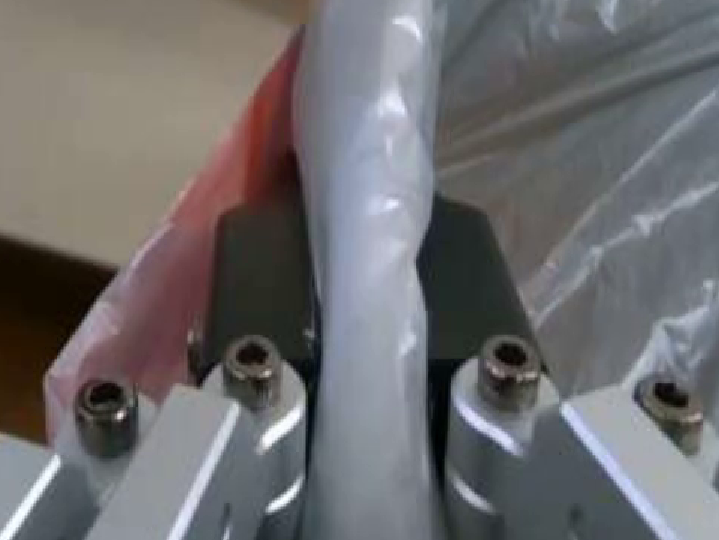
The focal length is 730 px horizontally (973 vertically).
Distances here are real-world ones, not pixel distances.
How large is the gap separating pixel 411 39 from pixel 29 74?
0.275m

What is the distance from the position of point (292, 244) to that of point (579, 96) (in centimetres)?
6.9

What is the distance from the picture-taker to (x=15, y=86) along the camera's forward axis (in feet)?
1.065

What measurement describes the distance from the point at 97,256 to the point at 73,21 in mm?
103

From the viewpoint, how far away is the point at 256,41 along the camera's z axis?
34.1cm

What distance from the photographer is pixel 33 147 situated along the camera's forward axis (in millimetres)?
342

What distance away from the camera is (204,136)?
361 millimetres

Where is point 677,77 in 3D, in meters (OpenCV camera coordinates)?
(0.063, -0.029, 0.151)

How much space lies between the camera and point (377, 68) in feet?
0.348

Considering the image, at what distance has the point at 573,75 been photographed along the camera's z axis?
14.8 centimetres

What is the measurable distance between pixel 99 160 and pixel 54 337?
1.020ft

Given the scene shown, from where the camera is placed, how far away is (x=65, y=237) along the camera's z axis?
1.216ft

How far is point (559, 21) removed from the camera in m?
0.140

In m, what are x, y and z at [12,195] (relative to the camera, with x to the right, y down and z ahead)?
(-0.176, -0.028, 0.352)

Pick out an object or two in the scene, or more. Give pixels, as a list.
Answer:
- garbage bag (369, 210)
